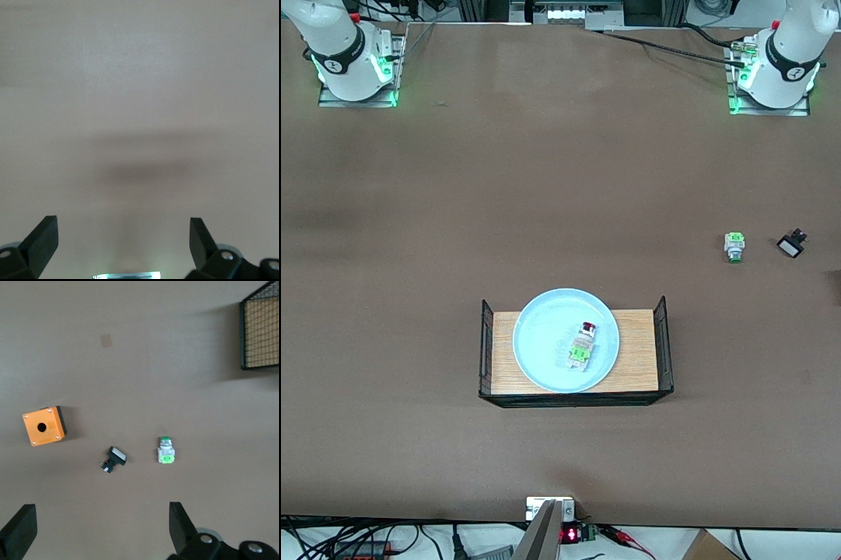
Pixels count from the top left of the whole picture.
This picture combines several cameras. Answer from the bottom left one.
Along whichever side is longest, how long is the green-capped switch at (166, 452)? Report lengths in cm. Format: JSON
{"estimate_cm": 6.8}
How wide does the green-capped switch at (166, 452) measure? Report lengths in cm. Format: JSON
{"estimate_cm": 4.0}
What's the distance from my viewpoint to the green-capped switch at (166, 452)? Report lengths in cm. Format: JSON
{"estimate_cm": 55.4}
